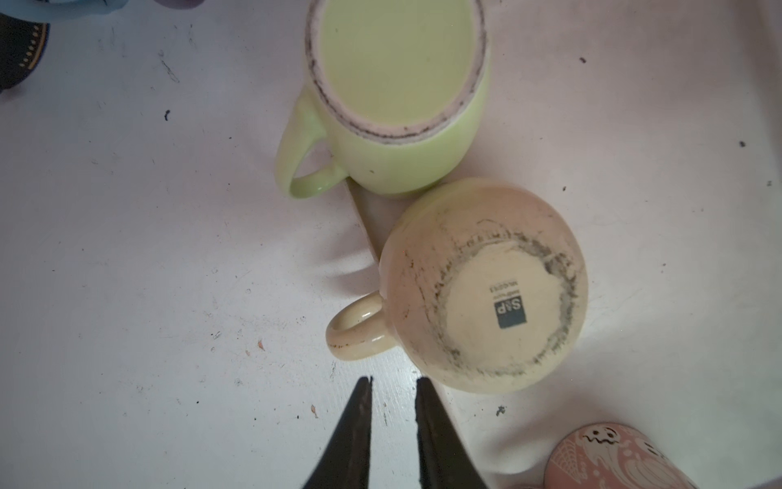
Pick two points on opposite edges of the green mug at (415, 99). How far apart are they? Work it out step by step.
Real span ≈ 6.4 cm
Endpoints: (297, 99), (485, 99)
Span in the image = 485 − 297 = 188 px
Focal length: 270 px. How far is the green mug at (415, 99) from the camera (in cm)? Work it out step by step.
Depth = focal length × real span / span in the image = 270 × 6.4 / 188 = 9.2 cm
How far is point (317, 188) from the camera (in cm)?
17.5
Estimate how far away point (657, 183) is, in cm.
18.2
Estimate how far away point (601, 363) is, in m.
0.198
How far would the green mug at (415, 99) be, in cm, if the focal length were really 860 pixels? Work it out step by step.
Depth = focal length × real span / span in the image = 860 × 6.4 / 188 = 29.3 cm
